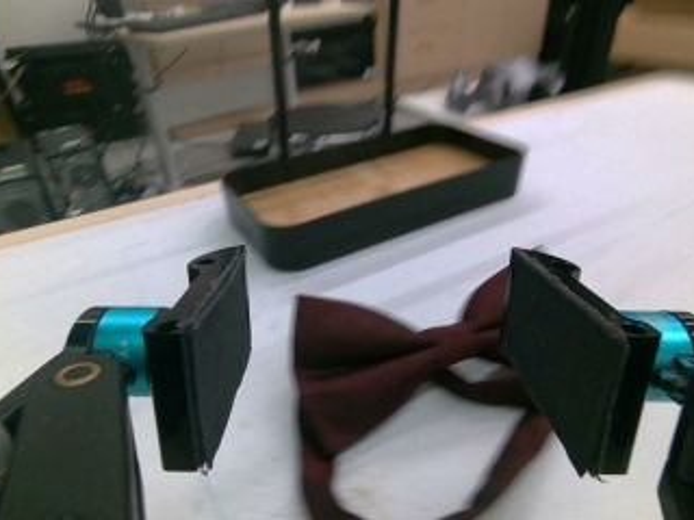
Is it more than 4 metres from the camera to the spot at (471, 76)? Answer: nope
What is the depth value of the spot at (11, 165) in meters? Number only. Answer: 1.26
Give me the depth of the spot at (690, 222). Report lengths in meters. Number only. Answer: 0.30
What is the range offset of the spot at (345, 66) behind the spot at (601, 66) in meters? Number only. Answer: 1.46
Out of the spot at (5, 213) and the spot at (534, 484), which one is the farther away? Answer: spot at (5, 213)
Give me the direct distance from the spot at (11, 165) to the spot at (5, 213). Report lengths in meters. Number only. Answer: 0.15
